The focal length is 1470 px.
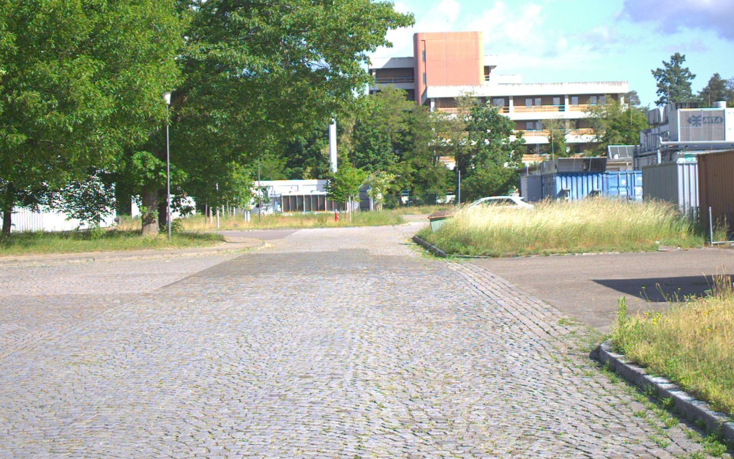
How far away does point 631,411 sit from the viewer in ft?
36.2

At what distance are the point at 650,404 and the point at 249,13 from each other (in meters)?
42.5

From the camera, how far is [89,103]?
132 feet

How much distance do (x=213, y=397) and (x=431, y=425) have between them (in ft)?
7.17

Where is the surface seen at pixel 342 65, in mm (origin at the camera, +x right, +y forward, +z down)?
(-911, 54752, -6080)

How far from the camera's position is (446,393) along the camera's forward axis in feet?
38.9

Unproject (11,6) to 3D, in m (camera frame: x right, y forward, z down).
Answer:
(-9.24, 38.19, -5.76)

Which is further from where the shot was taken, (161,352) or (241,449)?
(161,352)

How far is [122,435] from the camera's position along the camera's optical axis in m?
9.70

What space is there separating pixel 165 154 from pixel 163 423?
45377 mm

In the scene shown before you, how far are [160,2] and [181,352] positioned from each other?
29.6 metres

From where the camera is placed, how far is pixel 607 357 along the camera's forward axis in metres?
14.8

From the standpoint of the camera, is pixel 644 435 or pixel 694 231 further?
pixel 694 231

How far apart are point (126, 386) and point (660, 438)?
4.75m

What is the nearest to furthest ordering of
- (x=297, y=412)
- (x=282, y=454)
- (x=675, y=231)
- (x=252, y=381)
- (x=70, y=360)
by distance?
(x=282, y=454)
(x=297, y=412)
(x=252, y=381)
(x=70, y=360)
(x=675, y=231)

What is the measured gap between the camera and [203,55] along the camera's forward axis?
5166cm

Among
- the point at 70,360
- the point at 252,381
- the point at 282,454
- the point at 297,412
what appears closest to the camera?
the point at 282,454

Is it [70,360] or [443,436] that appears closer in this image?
[443,436]

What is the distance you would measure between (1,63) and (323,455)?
104 ft

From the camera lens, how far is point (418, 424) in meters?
10.2

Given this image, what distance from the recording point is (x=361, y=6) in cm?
5726

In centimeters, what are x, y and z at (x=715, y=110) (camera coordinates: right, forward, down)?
(1690, 7128, -571)

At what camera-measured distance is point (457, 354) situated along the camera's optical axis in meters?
15.0
